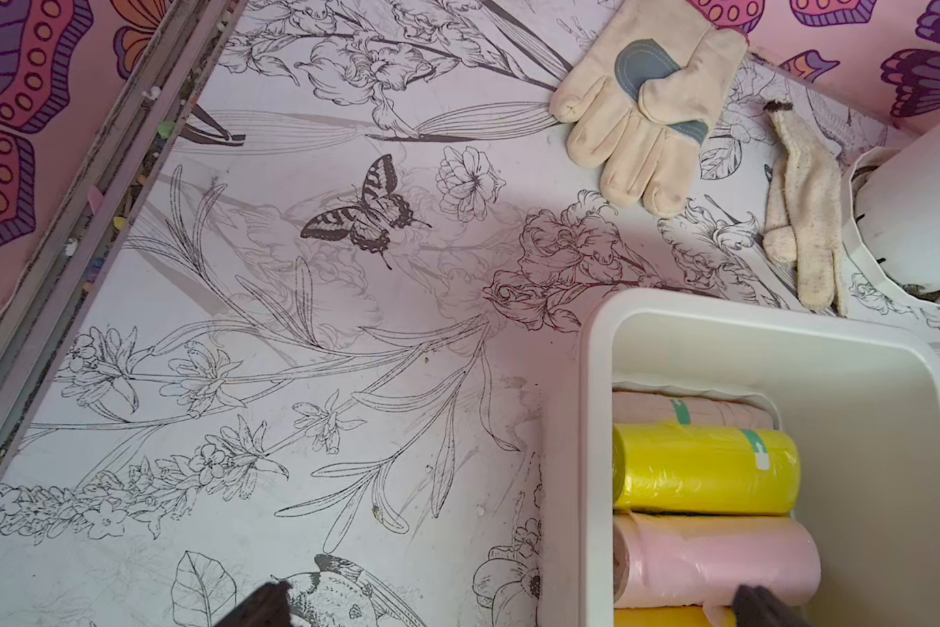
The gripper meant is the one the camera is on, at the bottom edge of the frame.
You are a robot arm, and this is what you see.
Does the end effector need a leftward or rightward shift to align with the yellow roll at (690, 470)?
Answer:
right
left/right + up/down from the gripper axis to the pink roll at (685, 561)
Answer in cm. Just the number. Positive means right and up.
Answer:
8.9, -11.3
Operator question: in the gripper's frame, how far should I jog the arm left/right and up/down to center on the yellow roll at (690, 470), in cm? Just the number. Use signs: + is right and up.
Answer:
10.0, -8.8
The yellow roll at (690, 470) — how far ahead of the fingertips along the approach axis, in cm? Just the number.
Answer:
14.6
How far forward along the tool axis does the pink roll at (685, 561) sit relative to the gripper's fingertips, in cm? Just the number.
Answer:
10.7
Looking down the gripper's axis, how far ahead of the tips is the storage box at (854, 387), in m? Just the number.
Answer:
0.179
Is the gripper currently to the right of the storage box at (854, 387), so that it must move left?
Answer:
no
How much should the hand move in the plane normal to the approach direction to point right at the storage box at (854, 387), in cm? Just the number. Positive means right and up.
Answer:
20.7, -5.6
